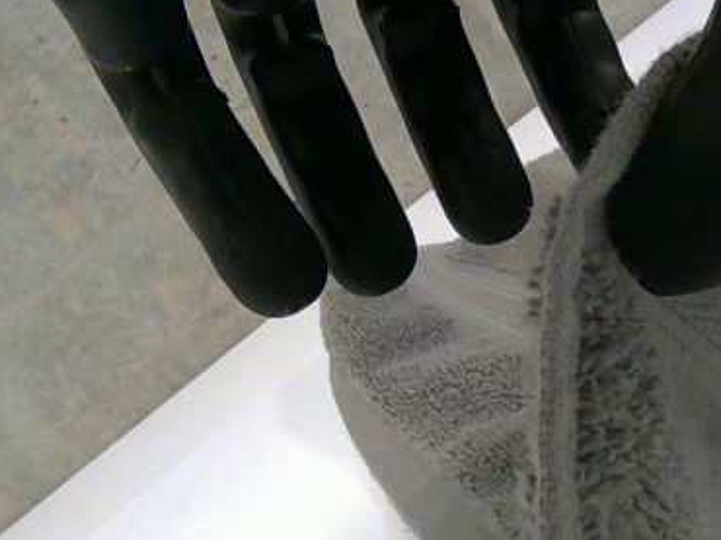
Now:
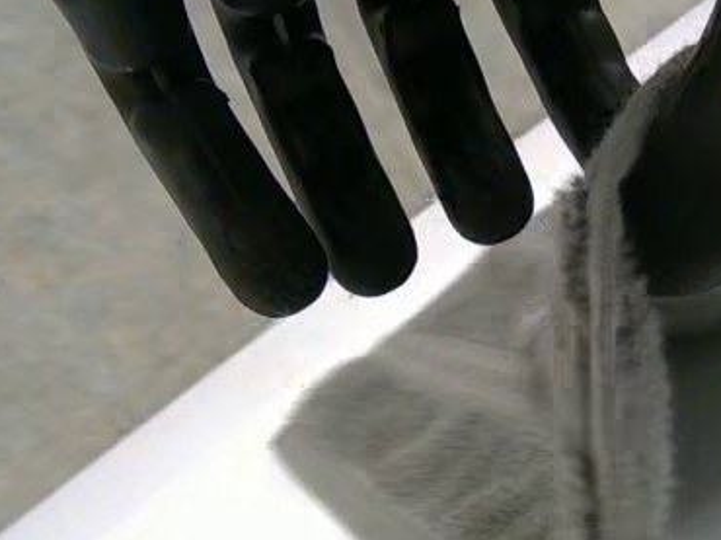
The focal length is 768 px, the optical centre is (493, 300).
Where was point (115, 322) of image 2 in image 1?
[163, 272]
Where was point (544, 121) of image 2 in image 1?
hidden
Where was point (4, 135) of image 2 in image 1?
[41, 75]
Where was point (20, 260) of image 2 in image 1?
[63, 207]
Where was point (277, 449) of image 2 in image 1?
[330, 387]
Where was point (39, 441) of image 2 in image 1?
[90, 396]
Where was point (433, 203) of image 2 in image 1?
hidden
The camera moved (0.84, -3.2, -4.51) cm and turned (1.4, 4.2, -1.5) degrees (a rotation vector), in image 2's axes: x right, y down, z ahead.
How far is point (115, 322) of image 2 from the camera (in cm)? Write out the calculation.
Same point in image 1: (163, 272)
Lens distortion: small
Without the rotation = (163, 272) rotated by (-1.4, -4.2, 1.5) degrees = (95, 280)
Parallax in y = 280 - 322 = -42 px
Pixels from centre = 280 - 300 = -20 px
Depth = (focal length * move down - pixels from centre * move ahead) / parallax = (768 * (-3.2) - (-20) * (-4.51)) / (-42) = (-2457.6 - 90.2) / (-42) = -2547.8 / (-42) = 60.7 cm
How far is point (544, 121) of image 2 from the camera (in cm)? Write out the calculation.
Same point in image 1: hidden, so can't triangulate
Depth by eye: about 75.9 cm
